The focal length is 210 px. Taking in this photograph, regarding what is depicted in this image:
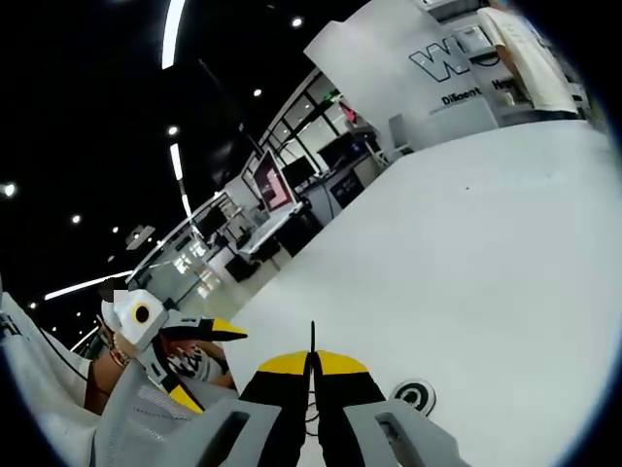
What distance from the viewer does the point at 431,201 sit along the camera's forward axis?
0.413 metres

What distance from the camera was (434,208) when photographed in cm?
38.3

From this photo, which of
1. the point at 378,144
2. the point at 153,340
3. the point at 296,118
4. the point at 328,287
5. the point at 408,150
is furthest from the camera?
the point at 296,118

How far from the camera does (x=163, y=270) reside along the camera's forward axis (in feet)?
14.081

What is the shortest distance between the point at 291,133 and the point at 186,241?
3681mm

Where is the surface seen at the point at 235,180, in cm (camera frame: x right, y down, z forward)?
(-204.9, -183.3, 494.9)

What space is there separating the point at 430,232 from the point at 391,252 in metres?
0.085

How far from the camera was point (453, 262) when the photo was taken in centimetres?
24.4

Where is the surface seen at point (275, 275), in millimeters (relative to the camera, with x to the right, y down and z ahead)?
(-118, 81, 631)

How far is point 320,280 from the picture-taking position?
44.2 centimetres

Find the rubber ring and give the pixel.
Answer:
[312, 336]

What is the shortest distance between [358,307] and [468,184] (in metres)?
0.388

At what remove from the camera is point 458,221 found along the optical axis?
0.986 ft

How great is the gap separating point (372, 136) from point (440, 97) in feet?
3.192

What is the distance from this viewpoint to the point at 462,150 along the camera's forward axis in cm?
55.4

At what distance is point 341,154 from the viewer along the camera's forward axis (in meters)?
3.044

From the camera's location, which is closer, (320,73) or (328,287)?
(328,287)

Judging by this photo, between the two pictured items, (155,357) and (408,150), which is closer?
(155,357)
